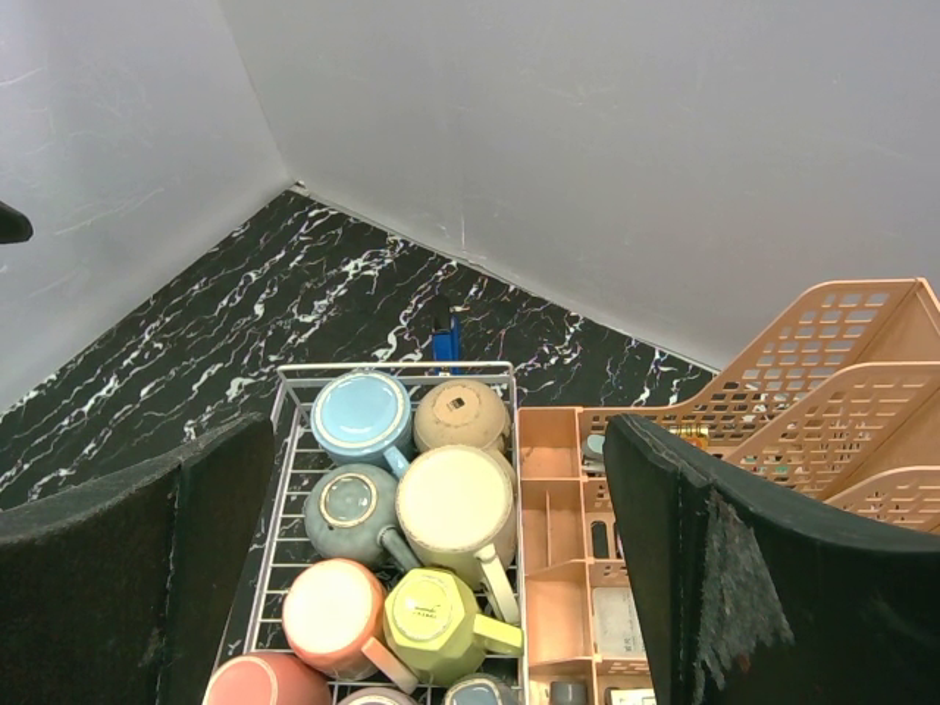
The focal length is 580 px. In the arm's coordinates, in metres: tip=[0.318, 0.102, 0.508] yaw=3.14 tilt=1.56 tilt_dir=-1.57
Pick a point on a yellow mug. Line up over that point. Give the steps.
Yellow mug: at (438, 632)
Where the gripper would land: (499, 684)
Offset right in the image: about -0.043 m
Offset up in the image: about 0.032 m
Image right, in the arm's axes = (cos(yaw), sin(yaw)) = (cos(3.14), sin(3.14)) = (-1.000, 0.002)
Image up, in the arm's axes = (-sin(yaw), cos(yaw)) = (-0.002, -1.000)
Move = offset right * image right + offset up * image up = -0.043 * (-1.000, 0.002) + 0.032 * (-0.002, -1.000) = (0.043, -0.032) m
New position = tip + move = (0.318, 0.102) + (0.043, -0.032) = (0.361, 0.070) m
Distance to move = sqrt(0.043^2 + (-0.032)^2) = 0.054 m
Lined up to begin with (within 0.02 m)? 0.054 >= 0.02, so no
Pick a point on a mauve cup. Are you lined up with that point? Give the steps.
Mauve cup: at (253, 679)
Where the gripper would land: (499, 684)
Offset right in the image: about -0.184 m
Offset up in the image: about 0.006 m
Image right, in the arm's axes = (cos(yaw), sin(yaw)) = (cos(3.14), sin(3.14)) = (-1.000, 0.002)
Image up, in the arm's axes = (-sin(yaw), cos(yaw)) = (-0.002, -1.000)
Move = offset right * image right + offset up * image up = -0.184 * (-1.000, 0.002) + 0.006 * (-0.002, -1.000) = (0.184, -0.006) m
New position = tip + move = (0.318, 0.102) + (0.184, -0.006) = (0.502, 0.096) m
Distance to move = sqrt(0.184^2 + (-0.006)^2) = 0.184 m
Lined up (within 0.02 m)? 0.184 >= 0.02, so no
